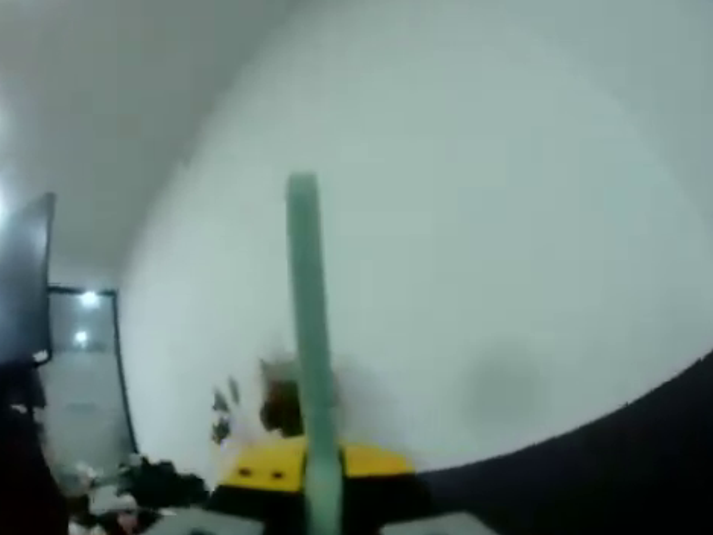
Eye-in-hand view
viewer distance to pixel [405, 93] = 70.2 cm
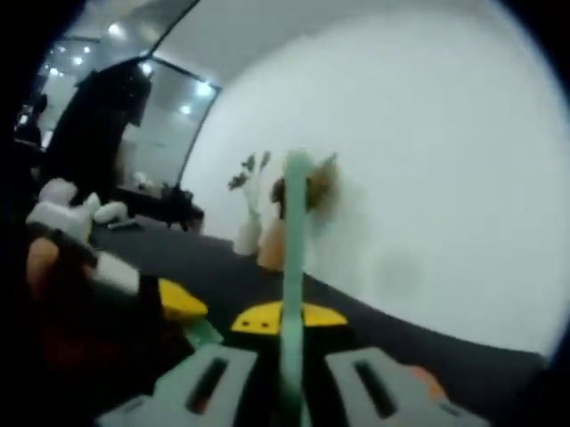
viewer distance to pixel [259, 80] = 119.6 cm
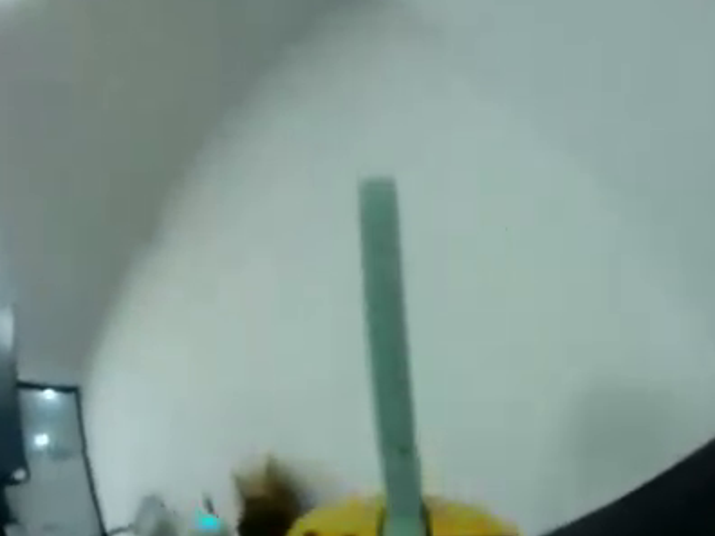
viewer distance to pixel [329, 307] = 84.9 cm
